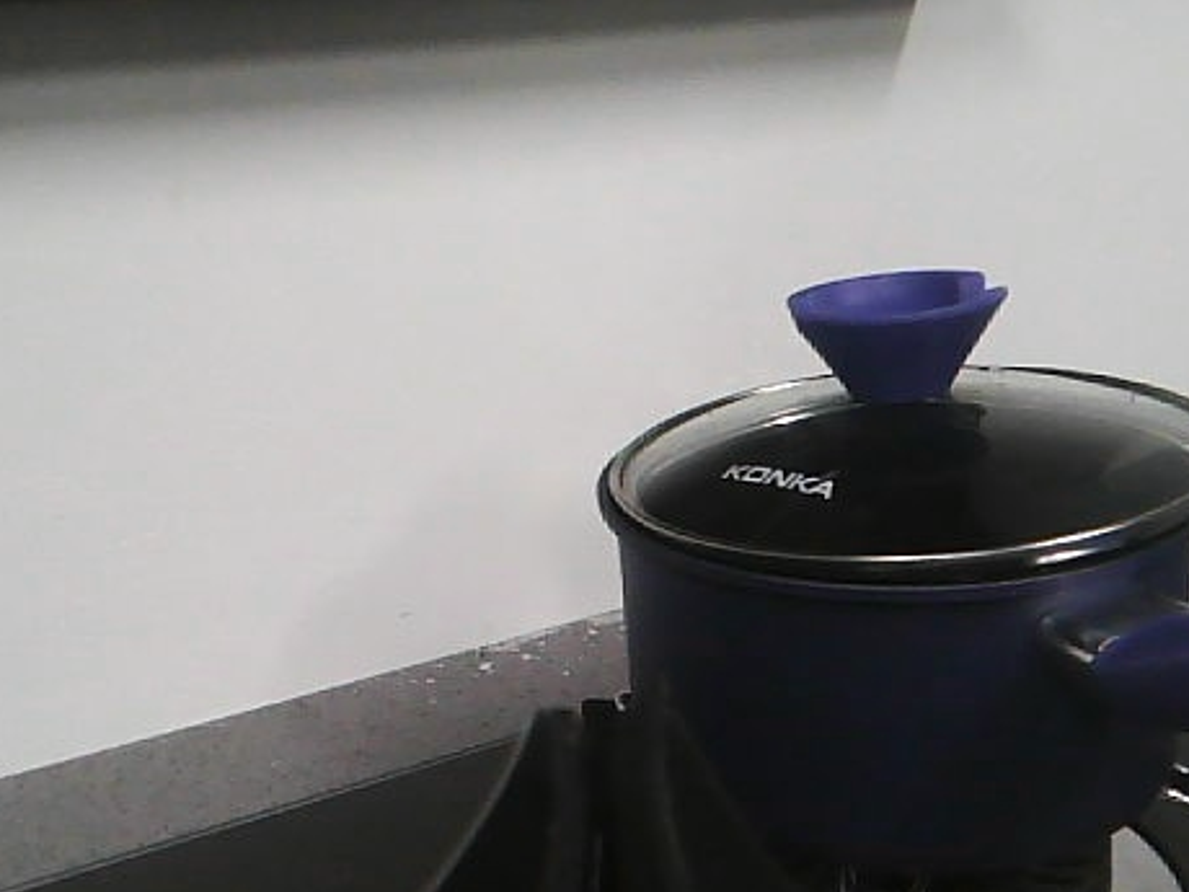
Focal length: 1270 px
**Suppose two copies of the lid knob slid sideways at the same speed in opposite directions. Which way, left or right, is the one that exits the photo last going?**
left

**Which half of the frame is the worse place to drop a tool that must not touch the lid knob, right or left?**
right

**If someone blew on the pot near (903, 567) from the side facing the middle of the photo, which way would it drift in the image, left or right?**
right

